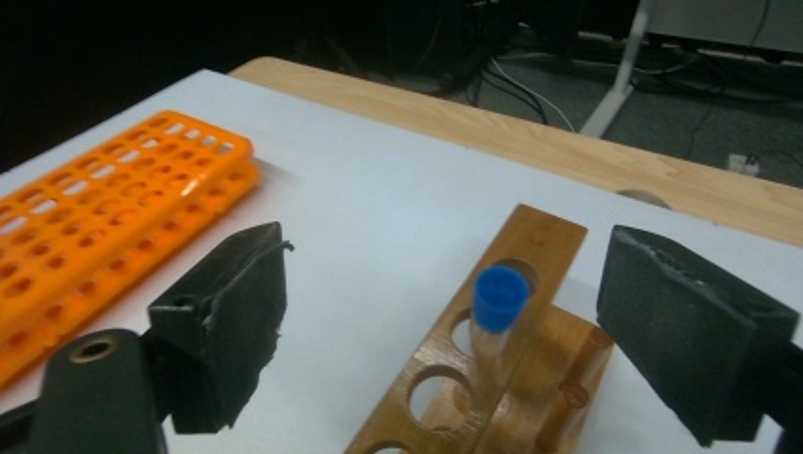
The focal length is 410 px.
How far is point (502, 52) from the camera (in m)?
1.924
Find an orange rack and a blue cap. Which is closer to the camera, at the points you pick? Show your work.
Orange rack: at (99, 220), depth ≈ 28.3 cm
Blue cap: at (500, 286), depth ≈ 12.8 cm
Depths: 12.8 < 28.3
Closer: blue cap
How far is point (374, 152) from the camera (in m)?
0.391
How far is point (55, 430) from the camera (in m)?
0.047
